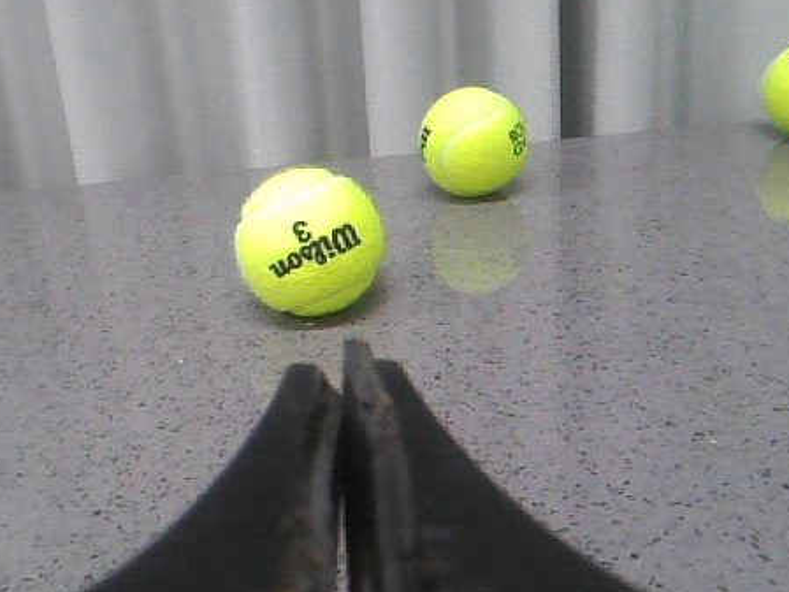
**Question:** 200 millimeters of clearance, enough for the Wilson tennis ball @ (311, 243)? (yes/no)
**Answer:** yes

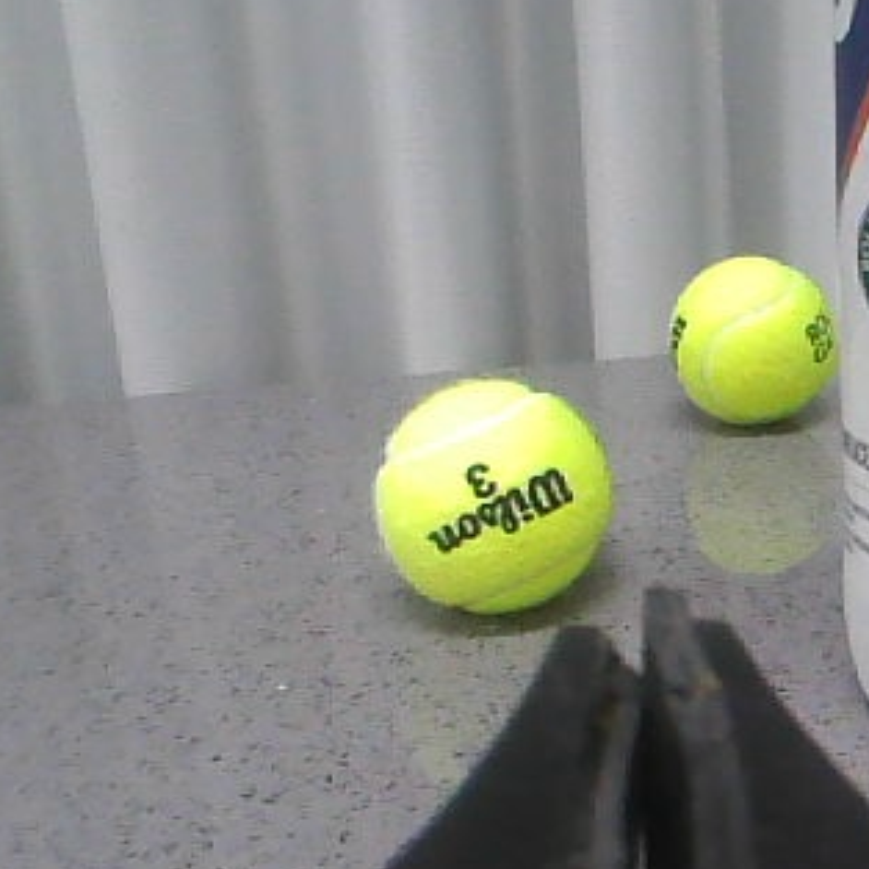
**Question:** 30 millimeters of clearance, enough for the ball @ (491, 496)? (yes/no)
**Answer:** no

